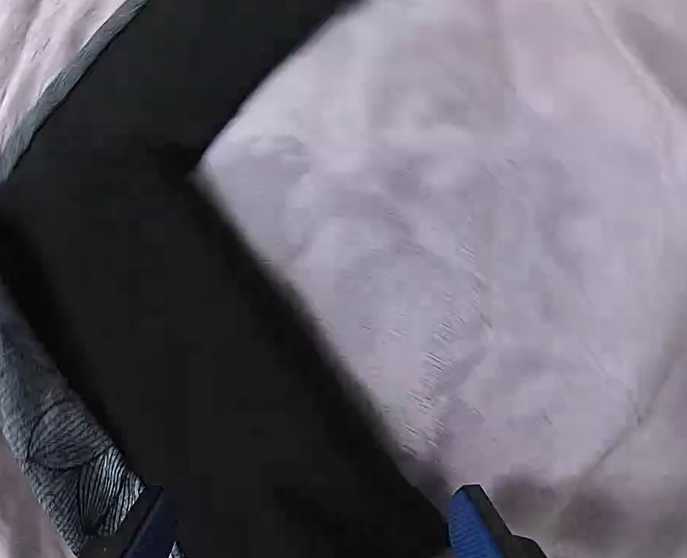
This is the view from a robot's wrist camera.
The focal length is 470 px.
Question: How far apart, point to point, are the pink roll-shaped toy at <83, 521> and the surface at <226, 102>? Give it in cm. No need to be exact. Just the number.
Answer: not in this picture

Question: Measure the surface at <406, 109> to the surface at <182, 6>, straight line. Give it in cm. No need to be exact. Just the number.
Answer: 13

Question: Does the surface at <402, 103> sit beyond the 6.3 cm mark from the camera?
Answer: yes

